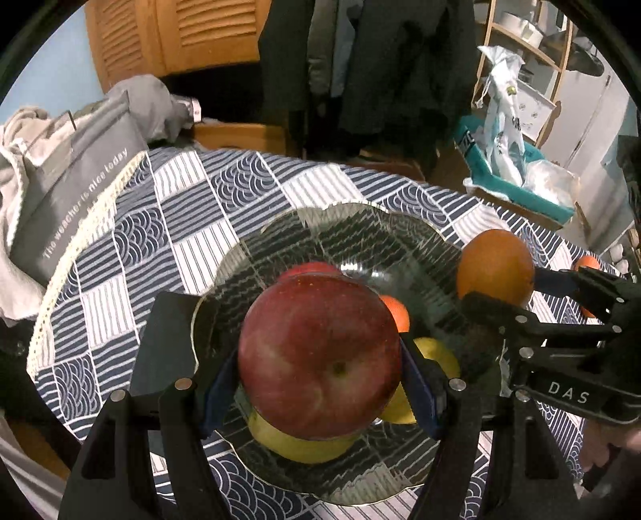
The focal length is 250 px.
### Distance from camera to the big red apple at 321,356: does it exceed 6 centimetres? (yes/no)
Yes.

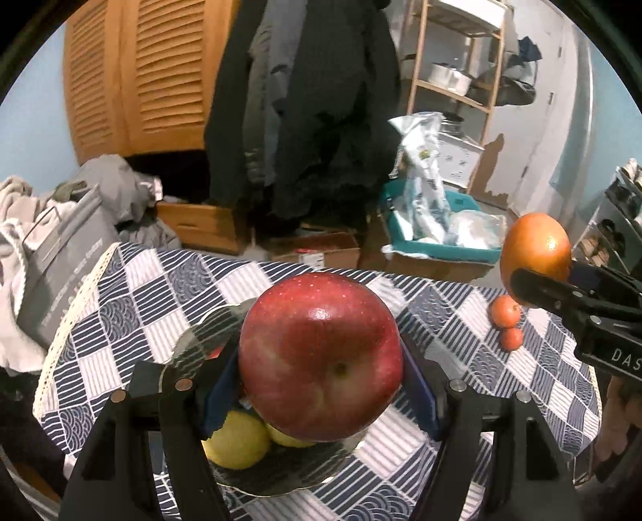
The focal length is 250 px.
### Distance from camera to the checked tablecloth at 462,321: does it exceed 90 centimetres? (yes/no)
No.

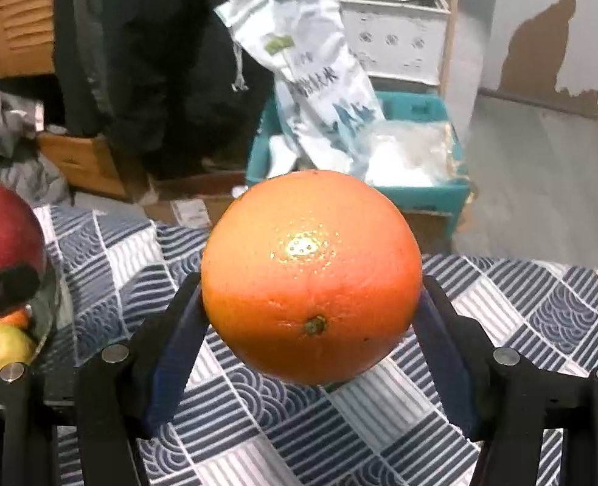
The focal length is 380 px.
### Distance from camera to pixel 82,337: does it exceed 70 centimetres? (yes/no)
No.

